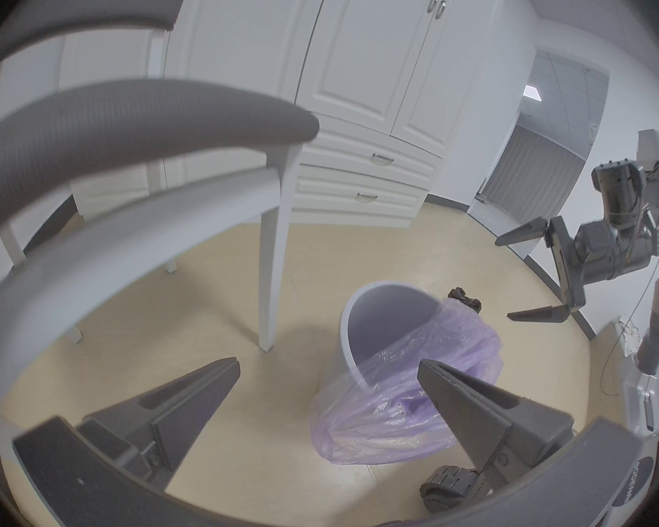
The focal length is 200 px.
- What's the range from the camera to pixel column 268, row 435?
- Approximately 28.3 cm.
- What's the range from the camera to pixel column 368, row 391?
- Approximately 18.0 cm.
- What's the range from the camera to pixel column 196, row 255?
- Approximately 56.2 cm.
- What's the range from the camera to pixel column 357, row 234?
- Approximately 92.1 cm.
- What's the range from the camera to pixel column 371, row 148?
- Approximately 71.0 cm.
